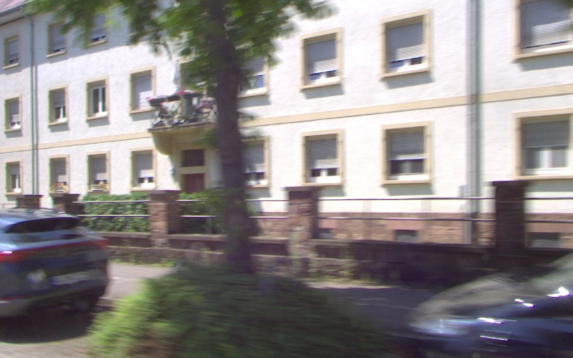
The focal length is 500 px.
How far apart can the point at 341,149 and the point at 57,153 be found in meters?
14.3

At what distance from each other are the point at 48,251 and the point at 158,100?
504 inches

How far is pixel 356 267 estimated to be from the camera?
28.1ft

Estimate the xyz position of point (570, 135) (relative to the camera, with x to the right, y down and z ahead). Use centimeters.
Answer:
(699, -103, 1242)

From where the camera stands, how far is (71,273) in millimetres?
6441

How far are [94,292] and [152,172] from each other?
1362cm

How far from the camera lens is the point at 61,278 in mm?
6348

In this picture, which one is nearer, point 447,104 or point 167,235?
point 167,235

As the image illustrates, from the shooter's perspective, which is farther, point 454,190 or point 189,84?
point 454,190

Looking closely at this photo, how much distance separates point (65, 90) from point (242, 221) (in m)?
20.7

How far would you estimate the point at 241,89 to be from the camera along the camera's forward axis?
211 inches

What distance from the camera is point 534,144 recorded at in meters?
12.8

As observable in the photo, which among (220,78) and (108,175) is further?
(108,175)

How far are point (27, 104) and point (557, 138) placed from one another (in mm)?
22694

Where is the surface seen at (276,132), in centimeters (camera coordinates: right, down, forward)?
(-34, -146, 1680)

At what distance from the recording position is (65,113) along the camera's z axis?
23.9 meters

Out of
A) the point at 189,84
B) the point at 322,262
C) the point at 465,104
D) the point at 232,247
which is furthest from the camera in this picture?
the point at 465,104

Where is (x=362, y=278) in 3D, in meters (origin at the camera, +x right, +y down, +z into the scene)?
(1.30, 1.63, 8.48)

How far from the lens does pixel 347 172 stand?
1542cm

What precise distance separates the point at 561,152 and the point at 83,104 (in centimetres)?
1861

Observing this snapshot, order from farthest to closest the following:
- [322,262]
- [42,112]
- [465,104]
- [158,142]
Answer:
[42,112] → [158,142] → [465,104] → [322,262]

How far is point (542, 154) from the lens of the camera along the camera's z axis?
1280cm

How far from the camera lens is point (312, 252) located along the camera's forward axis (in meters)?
9.11
